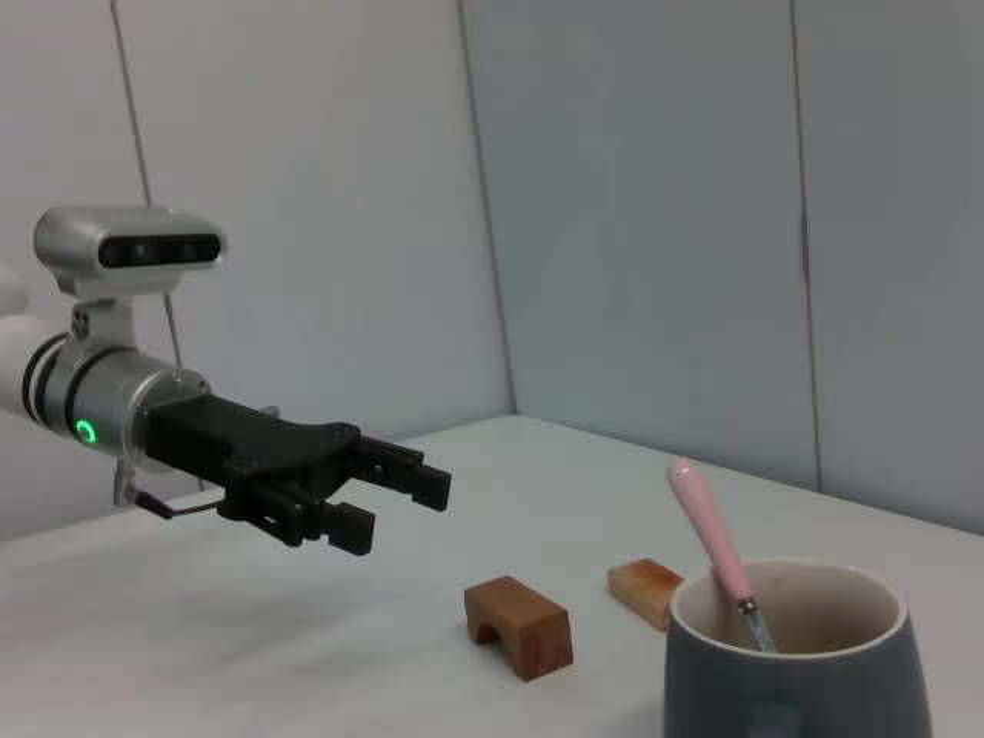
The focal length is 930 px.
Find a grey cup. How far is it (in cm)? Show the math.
Position in the image: (841, 677)
Endpoints: (668, 648), (917, 648)
Apparent span = 917 − 668 = 249 px
Real span ≈ 7.7 cm
Depth = focal length × real span / apparent span = 930 × 7.7 / 249 = 28.8 cm
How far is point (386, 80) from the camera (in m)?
0.930
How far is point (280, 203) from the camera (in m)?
0.900
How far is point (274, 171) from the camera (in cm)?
89.4
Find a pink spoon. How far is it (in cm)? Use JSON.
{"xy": [688, 483], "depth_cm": 34.4}
